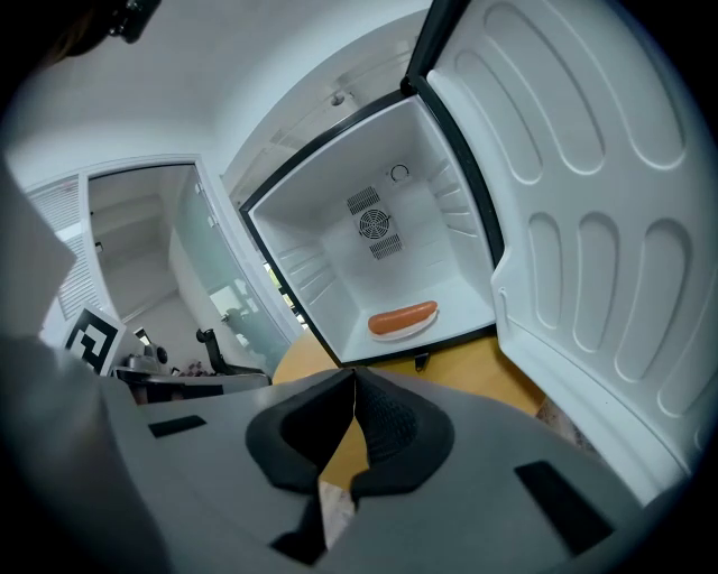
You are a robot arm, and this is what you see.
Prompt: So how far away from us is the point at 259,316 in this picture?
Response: The camera is 139 centimeters from the point at 259,316.

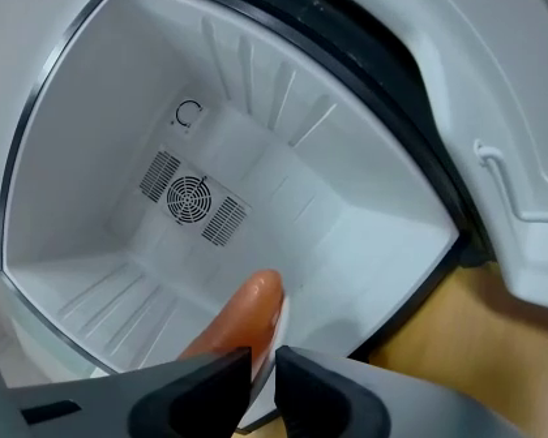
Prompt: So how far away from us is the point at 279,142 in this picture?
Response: The camera is 33 centimeters from the point at 279,142.

